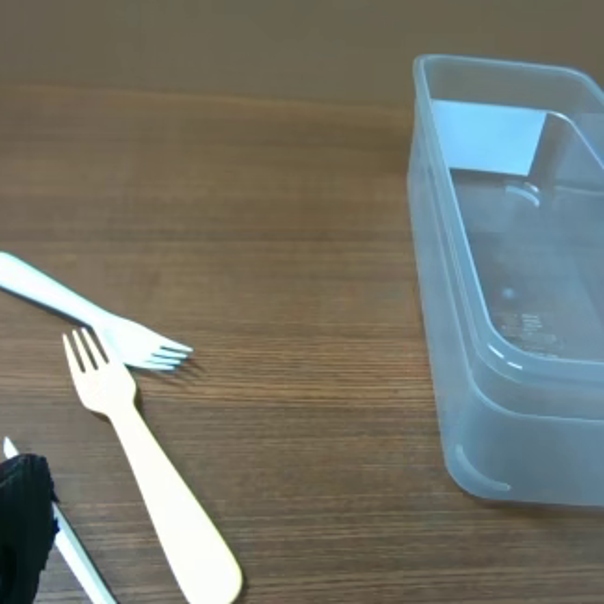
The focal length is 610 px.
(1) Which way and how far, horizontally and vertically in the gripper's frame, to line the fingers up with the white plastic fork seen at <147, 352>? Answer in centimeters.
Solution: The in-plane displacement from the gripper axis to the white plastic fork seen at <147, 352> amounts to 10.4cm left and 10.7cm down.
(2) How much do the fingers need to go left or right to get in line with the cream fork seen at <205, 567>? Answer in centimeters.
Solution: The side-to-side move that centers the gripper on the cream fork seen at <205, 567> is 5.4cm left.
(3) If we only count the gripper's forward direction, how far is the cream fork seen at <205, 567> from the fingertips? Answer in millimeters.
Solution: Looking down the gripper's axis, the fingertips are behind the cream fork seen at <205, 567> by 89mm.
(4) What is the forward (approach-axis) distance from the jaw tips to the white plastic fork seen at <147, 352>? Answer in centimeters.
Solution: To be level with the white plastic fork seen at <147, 352>, the gripper must still advance 19.7cm.
